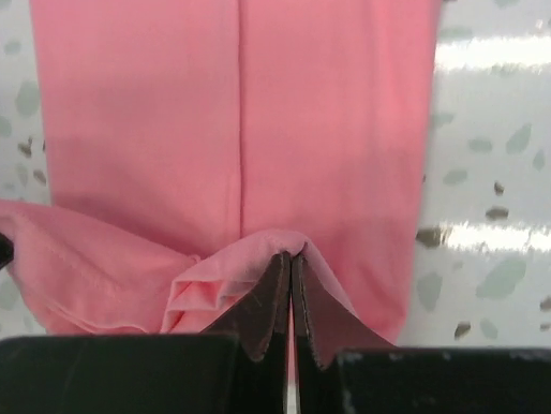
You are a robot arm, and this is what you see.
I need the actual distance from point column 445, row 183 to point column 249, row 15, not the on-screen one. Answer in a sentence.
They're about 5.0 in apart.
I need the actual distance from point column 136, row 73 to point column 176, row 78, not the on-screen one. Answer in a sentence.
They're about 0.9 in apart.
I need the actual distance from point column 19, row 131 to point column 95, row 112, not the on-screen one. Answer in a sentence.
They're about 2.2 in apart.
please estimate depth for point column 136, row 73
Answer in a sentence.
I'd estimate 9.1 in.
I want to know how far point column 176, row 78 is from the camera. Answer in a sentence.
Its depth is about 8.9 in.
